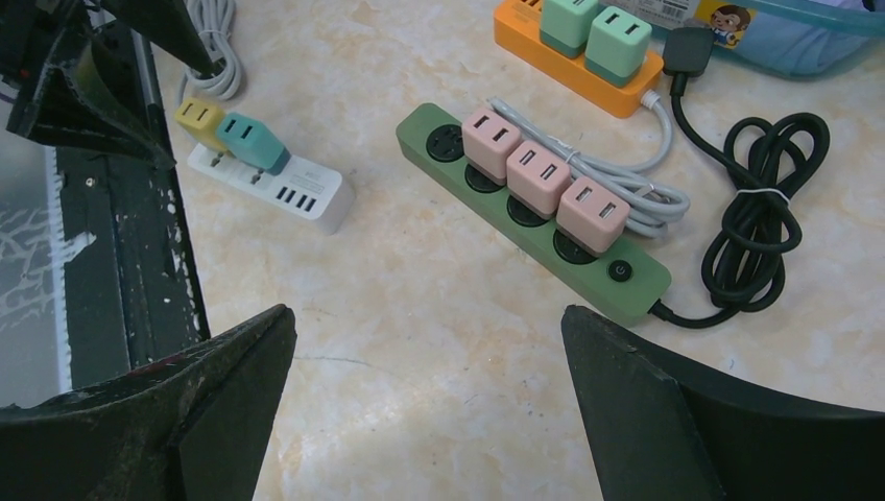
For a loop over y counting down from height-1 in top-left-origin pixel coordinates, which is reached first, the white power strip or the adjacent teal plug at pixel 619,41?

the white power strip

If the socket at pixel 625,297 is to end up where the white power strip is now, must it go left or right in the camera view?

left

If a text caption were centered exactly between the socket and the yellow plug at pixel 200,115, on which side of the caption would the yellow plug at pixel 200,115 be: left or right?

left

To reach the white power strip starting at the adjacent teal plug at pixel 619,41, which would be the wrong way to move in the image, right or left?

right

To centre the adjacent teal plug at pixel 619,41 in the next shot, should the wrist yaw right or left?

right

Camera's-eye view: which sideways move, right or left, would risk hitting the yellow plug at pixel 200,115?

left

